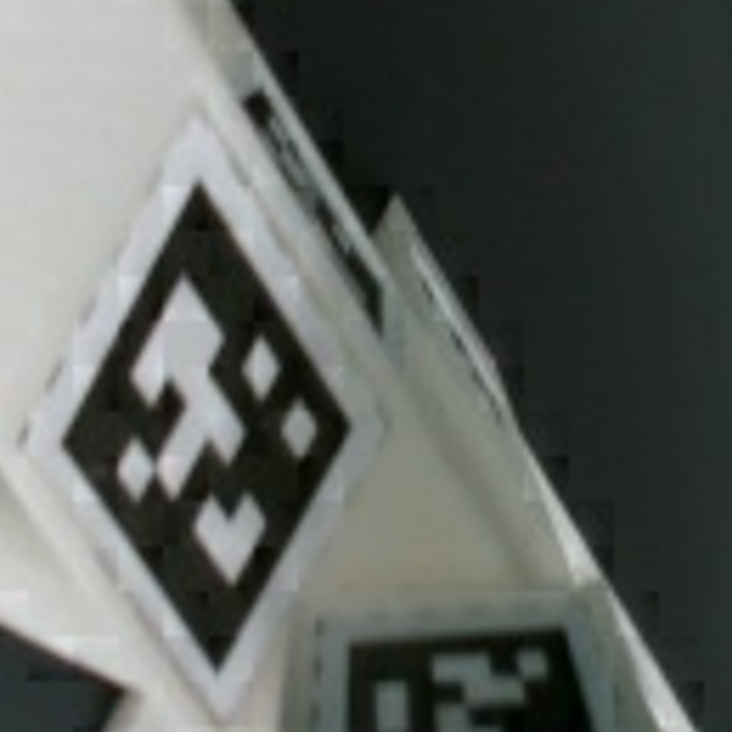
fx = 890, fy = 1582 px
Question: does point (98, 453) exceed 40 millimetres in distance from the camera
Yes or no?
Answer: Yes

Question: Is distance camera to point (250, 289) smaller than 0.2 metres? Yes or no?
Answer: Yes

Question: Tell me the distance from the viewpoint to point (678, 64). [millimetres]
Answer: Close to 183 millimetres.

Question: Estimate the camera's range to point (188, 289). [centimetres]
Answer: It's about 8.8 centimetres away.

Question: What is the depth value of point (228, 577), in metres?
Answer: It's about 0.091 metres away.

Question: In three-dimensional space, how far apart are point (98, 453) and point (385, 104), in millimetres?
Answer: That's roughly 104 millimetres.

